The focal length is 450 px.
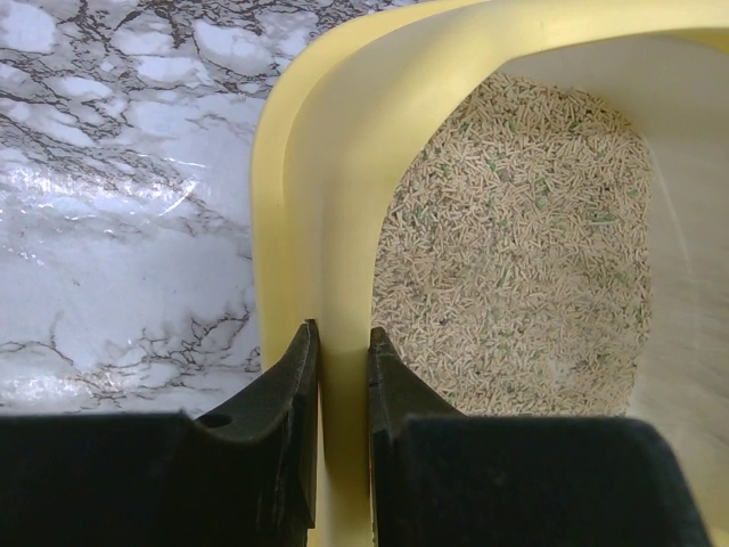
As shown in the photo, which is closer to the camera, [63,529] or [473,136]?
[63,529]

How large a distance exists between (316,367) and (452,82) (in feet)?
0.259

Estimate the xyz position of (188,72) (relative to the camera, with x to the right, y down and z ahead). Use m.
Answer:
(-0.091, -0.105, 0.225)

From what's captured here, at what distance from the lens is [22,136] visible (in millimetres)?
205

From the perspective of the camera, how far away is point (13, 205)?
0.207m

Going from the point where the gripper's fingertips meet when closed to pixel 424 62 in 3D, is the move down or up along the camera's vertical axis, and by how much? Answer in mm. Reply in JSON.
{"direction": "up", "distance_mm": 74}

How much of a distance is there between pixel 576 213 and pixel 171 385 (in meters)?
0.257

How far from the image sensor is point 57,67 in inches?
8.11

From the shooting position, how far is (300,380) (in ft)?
0.316

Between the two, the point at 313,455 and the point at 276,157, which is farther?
the point at 276,157

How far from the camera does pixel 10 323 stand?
0.694 feet

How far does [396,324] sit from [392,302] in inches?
0.53

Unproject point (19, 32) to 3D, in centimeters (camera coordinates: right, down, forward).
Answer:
(-15.7, -11.1, 20.0)

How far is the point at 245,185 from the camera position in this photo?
241mm

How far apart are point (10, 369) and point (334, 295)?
19.3 centimetres

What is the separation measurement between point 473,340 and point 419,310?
4.1cm

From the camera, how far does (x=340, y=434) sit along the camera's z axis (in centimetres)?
12.2

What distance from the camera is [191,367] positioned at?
0.243 meters

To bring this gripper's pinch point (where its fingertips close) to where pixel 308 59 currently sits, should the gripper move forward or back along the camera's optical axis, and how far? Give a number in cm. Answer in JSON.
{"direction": "forward", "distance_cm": 3.0}

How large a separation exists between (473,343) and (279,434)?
225 mm

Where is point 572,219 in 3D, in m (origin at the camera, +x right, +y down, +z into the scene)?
(0.127, -0.037, 0.274)

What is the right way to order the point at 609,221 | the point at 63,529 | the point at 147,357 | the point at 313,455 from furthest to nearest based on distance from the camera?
the point at 609,221 > the point at 147,357 > the point at 313,455 > the point at 63,529

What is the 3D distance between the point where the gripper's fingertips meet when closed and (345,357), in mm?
29

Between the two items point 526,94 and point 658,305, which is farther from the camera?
point 658,305

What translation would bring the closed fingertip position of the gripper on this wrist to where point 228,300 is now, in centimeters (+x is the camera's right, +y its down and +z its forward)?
(-7.0, -0.7, 9.6)

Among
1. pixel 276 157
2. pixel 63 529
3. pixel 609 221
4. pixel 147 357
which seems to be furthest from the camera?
pixel 609 221

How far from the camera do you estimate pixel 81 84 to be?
0.210 meters
